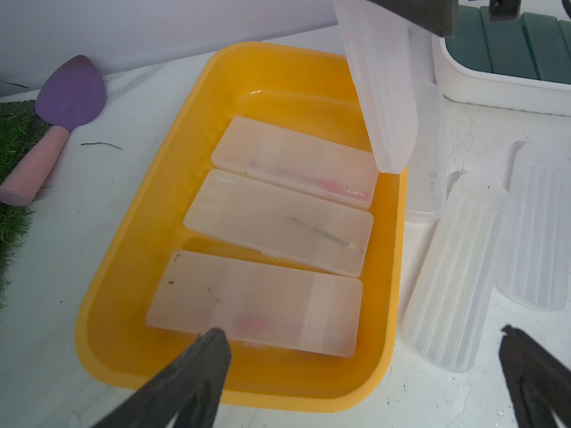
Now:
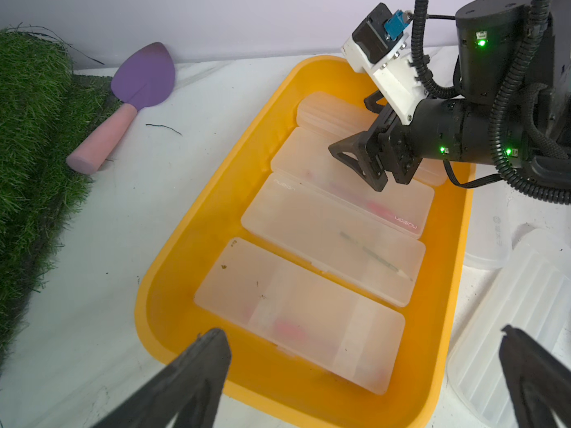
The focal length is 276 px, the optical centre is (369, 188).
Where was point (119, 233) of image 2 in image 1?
[68, 259]
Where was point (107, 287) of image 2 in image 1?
[63, 314]
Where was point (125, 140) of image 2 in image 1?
[60, 164]
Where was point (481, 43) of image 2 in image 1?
moved
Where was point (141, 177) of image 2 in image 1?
[83, 199]
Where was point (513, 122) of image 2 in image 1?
moved
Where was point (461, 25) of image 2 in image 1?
moved
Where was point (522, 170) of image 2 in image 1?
moved
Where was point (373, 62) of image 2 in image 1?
moved
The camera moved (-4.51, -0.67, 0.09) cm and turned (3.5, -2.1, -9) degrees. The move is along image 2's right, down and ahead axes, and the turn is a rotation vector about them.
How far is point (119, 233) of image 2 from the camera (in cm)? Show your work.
In image 1: (68, 259)
Lens distortion: small
Without the rotation = (68, 259) rotated by (-3.5, 2.1, 9) degrees = (78, 228)
Disparity in x = 78 - 119 = -41 px
Pixels from centre = 78 - 369 = -291 px
Depth = (focal length · move right - pixels from centre · move ahead) / disparity = (276 · (-4.51) - (-291) · 0.09) / (-41) = (-1244.76 - (-26.19)) / (-41) = -1218.57 / (-41) = 29.7 cm
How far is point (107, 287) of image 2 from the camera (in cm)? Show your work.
In image 1: (63, 314)
Lens distortion: small, but non-square pixels can throw off triangulation
Depth by eye ≈ 27.3 cm
